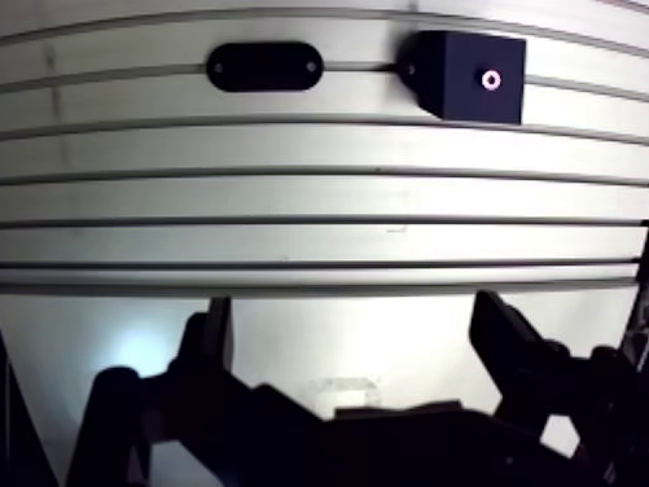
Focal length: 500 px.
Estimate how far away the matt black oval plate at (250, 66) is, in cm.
44.0
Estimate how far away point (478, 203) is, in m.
0.476
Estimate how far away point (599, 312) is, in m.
0.513
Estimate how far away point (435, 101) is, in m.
0.386
